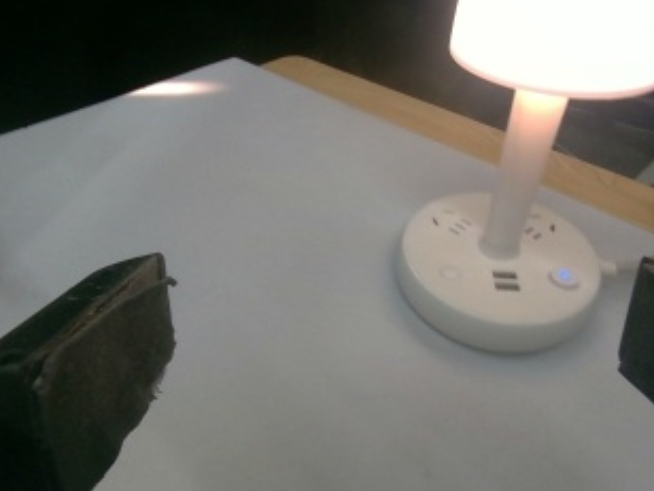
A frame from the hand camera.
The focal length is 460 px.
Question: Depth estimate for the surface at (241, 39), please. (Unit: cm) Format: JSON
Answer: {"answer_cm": 82.7}

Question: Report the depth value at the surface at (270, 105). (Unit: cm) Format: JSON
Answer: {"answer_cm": 48.3}

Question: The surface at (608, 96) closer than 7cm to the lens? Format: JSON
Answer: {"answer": false}

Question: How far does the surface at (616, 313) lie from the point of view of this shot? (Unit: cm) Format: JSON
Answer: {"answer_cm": 27.0}

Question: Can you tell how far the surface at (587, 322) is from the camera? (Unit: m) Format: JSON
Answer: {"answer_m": 0.246}

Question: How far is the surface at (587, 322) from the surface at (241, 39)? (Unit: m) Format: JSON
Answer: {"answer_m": 0.769}

